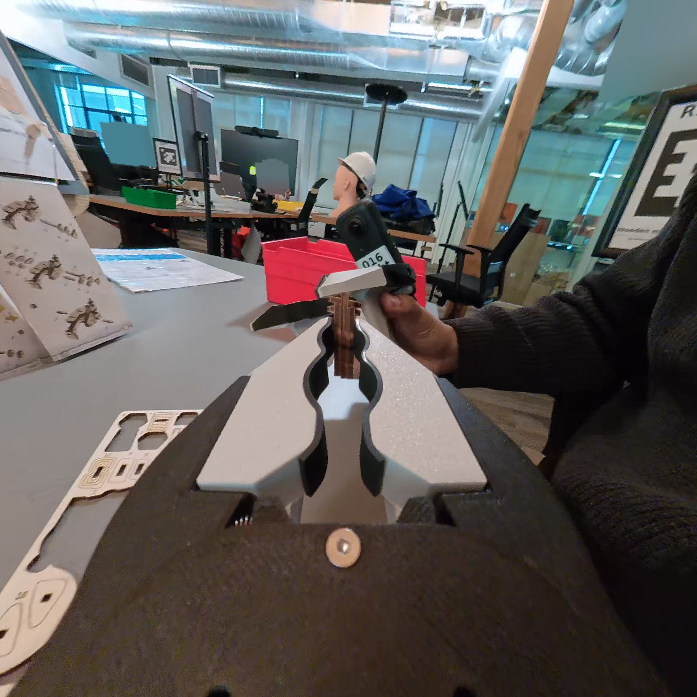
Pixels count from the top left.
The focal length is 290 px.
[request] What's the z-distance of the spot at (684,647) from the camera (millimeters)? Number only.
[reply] 128
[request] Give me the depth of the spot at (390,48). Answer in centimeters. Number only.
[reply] 384.1
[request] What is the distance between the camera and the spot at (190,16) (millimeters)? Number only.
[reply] 3944
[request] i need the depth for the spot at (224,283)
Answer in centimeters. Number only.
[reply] 60.5
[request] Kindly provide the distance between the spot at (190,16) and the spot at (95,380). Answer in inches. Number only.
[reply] 240.7
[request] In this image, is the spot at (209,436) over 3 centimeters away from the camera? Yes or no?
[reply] Yes.
